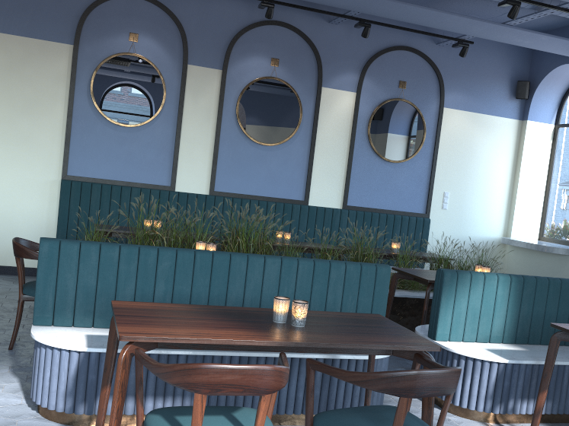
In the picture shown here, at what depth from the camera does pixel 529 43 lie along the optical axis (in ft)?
26.3

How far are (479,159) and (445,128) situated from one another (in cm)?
70

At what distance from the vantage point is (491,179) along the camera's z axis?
9.54m

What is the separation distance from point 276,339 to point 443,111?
702cm

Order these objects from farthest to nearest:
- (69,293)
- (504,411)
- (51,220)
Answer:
1. (51,220)
2. (504,411)
3. (69,293)

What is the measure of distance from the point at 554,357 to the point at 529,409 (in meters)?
0.55

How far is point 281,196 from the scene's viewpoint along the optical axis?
867cm

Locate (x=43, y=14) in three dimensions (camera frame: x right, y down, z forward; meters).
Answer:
(-2.68, -2.22, 7.71)

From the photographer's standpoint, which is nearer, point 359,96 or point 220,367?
point 220,367

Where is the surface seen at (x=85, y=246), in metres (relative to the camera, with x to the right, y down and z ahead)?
(-1.14, 0.19, 3.91)

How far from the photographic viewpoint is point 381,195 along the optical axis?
9.07 meters

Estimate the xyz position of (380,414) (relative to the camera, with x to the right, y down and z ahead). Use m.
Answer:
(0.41, 0.86, 2.85)

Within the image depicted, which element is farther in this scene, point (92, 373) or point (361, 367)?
point (361, 367)

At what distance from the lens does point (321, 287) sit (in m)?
4.34

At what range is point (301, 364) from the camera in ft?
12.8

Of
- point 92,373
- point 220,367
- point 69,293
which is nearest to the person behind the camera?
point 220,367

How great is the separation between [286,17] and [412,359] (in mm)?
6250

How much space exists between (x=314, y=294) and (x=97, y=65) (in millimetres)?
4822

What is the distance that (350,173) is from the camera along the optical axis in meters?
8.89

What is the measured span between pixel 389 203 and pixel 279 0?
2.98 m

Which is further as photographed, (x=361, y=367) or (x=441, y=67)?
(x=441, y=67)

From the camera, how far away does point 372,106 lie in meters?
8.92

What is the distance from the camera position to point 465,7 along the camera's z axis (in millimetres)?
8662
